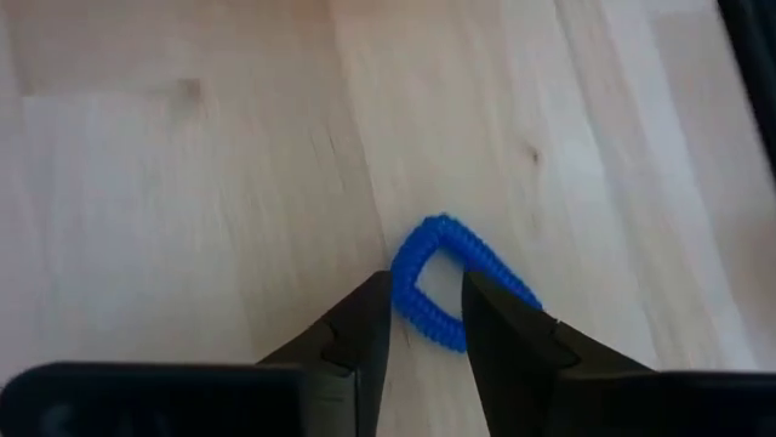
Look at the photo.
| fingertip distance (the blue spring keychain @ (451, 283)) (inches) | 1 |
